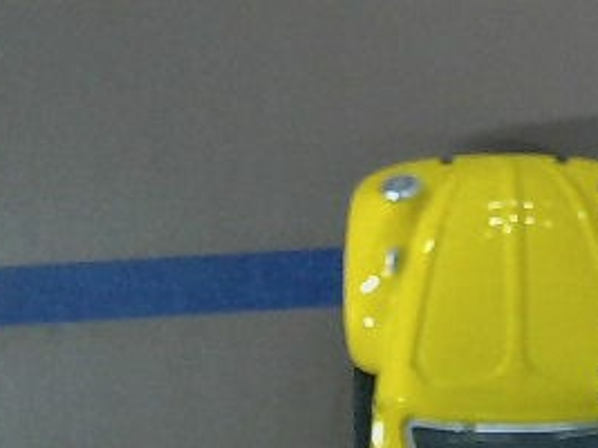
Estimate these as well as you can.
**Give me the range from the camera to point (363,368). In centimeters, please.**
Roughly 14.9 cm from the viewpoint.

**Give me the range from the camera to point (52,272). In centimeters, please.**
Roughly 18.8 cm from the viewpoint.

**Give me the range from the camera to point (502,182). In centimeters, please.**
Roughly 14.6 cm from the viewpoint.

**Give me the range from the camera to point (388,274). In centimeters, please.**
Roughly 14.6 cm from the viewpoint.

